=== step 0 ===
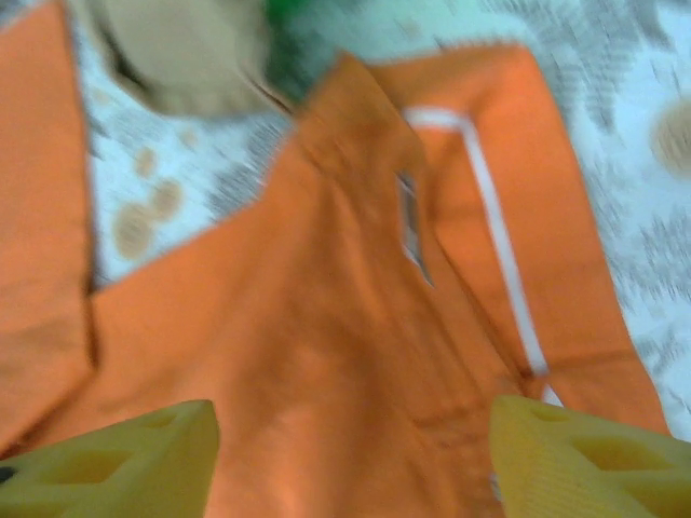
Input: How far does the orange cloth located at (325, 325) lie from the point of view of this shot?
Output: 22.2 centimetres
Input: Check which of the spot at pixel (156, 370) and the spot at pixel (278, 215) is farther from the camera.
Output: the spot at pixel (156, 370)
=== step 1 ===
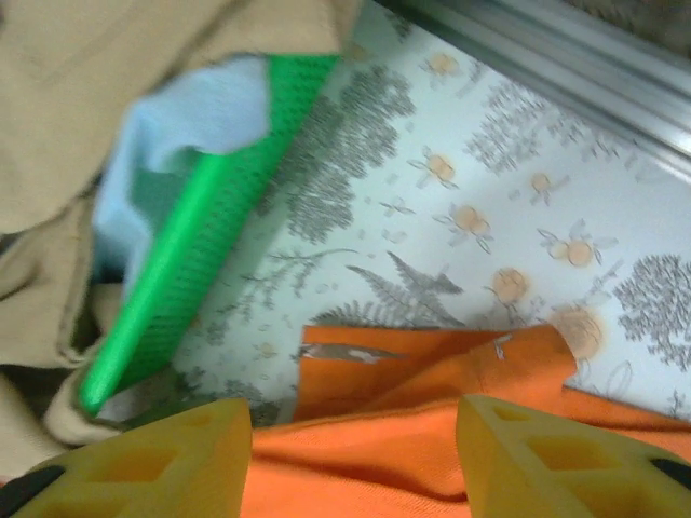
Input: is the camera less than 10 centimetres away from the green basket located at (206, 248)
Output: nope
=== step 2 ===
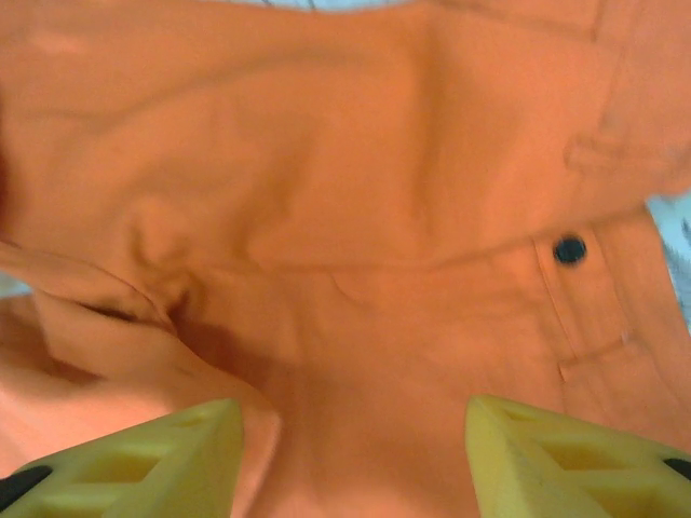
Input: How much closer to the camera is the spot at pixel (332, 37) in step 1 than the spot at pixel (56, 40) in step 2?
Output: 21.2 centimetres
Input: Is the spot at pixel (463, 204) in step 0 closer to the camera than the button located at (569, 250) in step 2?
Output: yep
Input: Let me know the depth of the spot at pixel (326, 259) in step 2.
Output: 29.4 centimetres
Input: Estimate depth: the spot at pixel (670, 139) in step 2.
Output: 19.7 centimetres
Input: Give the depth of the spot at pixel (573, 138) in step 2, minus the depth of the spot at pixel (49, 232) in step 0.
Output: -14.0 centimetres
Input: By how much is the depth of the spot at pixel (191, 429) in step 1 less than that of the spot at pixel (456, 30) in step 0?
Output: 16.1 centimetres
